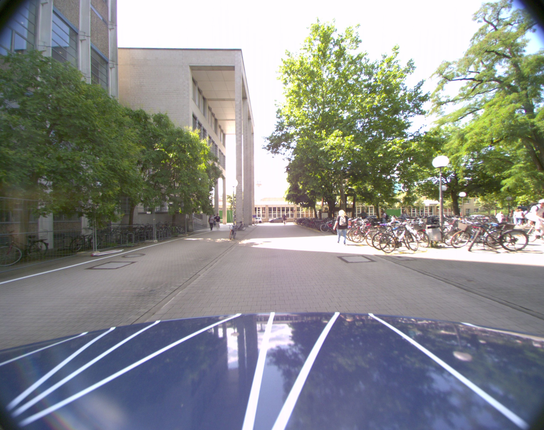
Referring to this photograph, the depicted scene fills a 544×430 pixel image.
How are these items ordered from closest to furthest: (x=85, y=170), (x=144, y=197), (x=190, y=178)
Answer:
1. (x=85, y=170)
2. (x=144, y=197)
3. (x=190, y=178)

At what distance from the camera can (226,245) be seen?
1080 cm

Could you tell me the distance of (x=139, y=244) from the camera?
37.0 feet

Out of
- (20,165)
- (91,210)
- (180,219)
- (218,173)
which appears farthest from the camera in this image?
(180,219)

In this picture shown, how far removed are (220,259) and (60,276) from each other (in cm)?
442

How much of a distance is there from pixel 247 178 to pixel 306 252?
752 inches

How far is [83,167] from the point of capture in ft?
20.3

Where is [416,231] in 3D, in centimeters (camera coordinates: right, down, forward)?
(593, 60, 788)

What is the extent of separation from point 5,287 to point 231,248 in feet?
22.1

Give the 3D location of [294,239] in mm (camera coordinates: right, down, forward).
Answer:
(1351, 1436, 12202)

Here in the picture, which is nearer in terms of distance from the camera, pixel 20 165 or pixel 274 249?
pixel 20 165

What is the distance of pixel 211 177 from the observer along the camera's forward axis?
15793 mm

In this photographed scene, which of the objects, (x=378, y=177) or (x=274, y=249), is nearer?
(x=274, y=249)

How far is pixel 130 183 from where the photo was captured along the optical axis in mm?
8444

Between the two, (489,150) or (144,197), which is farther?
(489,150)

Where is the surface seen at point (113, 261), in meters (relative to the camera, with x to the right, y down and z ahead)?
(-5.85, 1.64, 6.98)

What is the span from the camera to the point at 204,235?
15929 mm

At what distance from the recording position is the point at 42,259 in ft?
24.2

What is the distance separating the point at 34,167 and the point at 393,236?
12654mm

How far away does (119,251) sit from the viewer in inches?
356

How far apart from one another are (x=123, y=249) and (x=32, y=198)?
14.5 feet

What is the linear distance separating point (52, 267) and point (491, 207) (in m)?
76.4

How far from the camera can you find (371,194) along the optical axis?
2354 cm
